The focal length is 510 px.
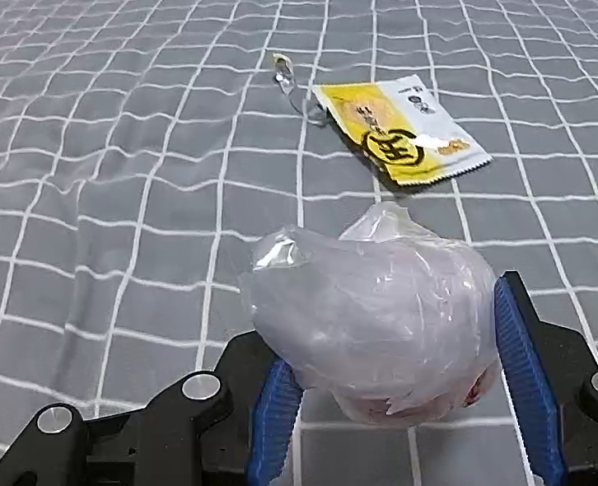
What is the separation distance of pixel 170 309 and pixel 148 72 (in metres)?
0.244

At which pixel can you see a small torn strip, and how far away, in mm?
(289, 80), 390 mm

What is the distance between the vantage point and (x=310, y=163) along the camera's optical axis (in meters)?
0.326

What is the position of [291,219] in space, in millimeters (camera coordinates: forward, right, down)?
(298, -5, -14)

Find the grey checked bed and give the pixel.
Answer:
(79, 125)

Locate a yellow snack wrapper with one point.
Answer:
(400, 133)

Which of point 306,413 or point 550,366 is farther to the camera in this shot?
point 306,413

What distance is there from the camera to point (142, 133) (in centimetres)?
35.0

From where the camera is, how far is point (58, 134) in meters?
0.358

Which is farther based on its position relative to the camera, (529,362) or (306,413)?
(306,413)

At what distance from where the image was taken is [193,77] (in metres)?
0.395

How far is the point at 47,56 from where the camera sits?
0.450 meters

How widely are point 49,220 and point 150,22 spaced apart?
28.8 centimetres

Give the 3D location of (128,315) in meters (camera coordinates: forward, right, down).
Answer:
(0.251, -0.089, 0.039)

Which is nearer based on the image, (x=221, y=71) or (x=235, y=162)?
(x=235, y=162)

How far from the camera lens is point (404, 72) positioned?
1.290 ft

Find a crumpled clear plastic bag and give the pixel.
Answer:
(376, 323)

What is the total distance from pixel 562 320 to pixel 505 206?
0.289ft

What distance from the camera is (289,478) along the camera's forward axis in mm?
199

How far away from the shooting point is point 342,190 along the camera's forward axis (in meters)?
0.311

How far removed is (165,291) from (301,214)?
0.092 m
